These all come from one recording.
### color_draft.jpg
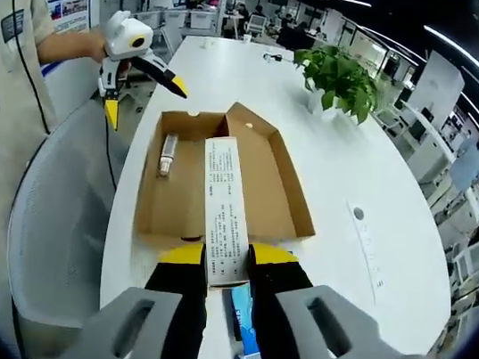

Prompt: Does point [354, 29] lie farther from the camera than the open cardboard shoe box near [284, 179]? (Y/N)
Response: Y

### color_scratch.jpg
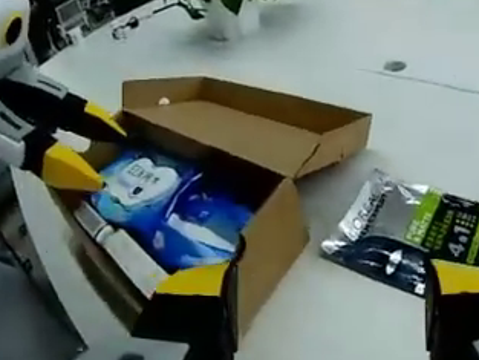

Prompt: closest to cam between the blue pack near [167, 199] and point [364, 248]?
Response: point [364, 248]

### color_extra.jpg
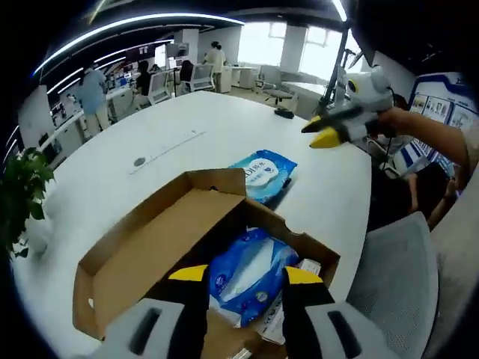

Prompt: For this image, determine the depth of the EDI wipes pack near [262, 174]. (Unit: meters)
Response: 0.317m

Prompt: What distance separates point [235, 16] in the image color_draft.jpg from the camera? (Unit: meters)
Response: 3.766m

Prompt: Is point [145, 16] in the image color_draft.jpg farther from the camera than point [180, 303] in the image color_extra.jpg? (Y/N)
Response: Y

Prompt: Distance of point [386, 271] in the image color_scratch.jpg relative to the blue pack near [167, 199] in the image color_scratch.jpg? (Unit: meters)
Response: 0.223m

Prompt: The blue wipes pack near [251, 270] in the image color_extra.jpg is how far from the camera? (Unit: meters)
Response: 0.184m

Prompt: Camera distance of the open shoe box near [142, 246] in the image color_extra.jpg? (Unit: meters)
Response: 0.190m

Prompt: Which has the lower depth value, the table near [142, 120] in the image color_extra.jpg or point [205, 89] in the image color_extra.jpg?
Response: the table near [142, 120] in the image color_extra.jpg

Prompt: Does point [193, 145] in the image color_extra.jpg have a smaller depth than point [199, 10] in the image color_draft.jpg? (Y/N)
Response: Y

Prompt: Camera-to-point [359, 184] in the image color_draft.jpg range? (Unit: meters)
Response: 0.506m

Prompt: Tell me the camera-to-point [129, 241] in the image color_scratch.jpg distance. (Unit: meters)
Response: 0.288m

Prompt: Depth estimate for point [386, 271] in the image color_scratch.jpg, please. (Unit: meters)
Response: 0.253m

